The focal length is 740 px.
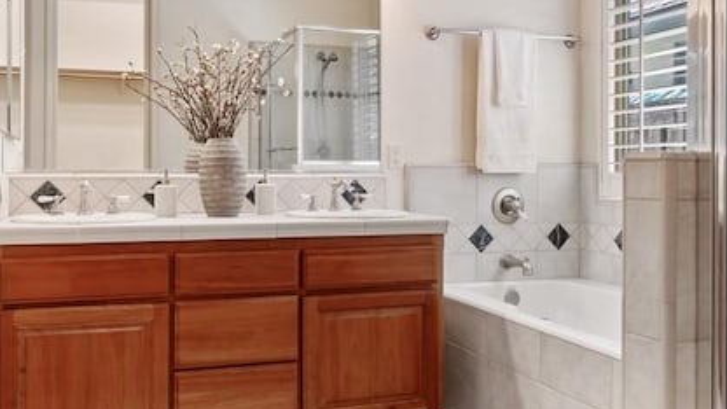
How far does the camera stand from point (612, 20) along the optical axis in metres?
3.55

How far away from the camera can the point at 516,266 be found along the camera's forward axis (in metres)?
3.55

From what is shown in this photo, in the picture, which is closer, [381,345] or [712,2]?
[712,2]

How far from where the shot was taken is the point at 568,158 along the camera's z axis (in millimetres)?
3721

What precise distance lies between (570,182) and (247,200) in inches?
63.6

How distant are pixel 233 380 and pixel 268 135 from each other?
110cm

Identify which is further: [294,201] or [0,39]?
[294,201]

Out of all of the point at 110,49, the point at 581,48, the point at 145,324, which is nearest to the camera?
the point at 145,324

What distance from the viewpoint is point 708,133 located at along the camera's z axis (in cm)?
203

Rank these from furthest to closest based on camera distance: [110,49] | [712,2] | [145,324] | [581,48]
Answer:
[581,48] → [110,49] → [145,324] → [712,2]

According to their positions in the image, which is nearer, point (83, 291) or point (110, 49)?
point (83, 291)

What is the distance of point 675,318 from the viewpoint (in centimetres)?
201

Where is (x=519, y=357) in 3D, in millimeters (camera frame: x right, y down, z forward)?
(532, 522, 2627)

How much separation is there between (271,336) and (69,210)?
1.00 metres

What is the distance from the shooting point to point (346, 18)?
3.28 metres

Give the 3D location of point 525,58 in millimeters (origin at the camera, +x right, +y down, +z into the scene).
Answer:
(750, -682, 3516)

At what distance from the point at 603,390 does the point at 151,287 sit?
1.42 meters

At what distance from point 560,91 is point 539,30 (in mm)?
316

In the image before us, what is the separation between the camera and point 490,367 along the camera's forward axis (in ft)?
9.18

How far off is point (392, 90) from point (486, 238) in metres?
0.82

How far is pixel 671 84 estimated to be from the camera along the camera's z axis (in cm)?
325

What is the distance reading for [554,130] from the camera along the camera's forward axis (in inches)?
146

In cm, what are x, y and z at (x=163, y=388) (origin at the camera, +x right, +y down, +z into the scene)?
(-66, 60, 242)
